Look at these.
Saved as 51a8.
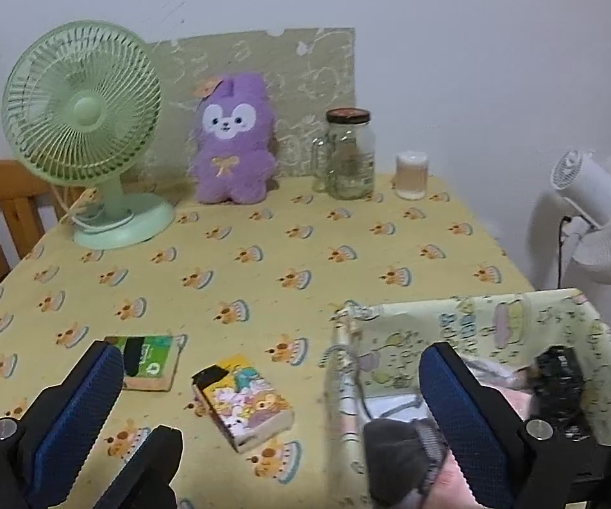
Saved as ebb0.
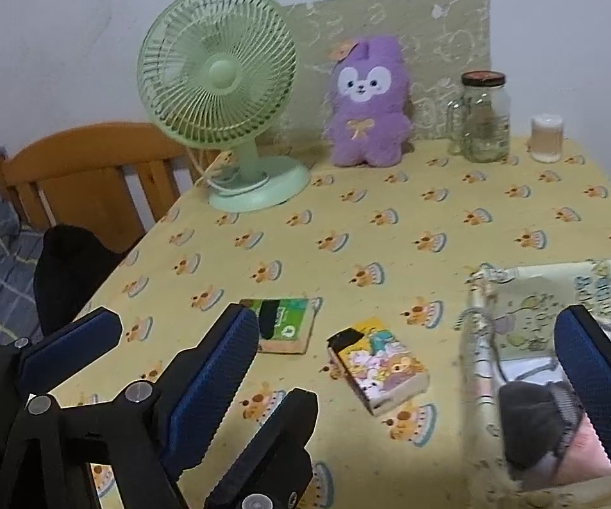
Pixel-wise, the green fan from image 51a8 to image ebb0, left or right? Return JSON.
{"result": "right"}

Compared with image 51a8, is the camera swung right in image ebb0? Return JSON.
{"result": "no"}

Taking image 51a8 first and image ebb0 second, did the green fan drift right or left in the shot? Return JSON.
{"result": "right"}

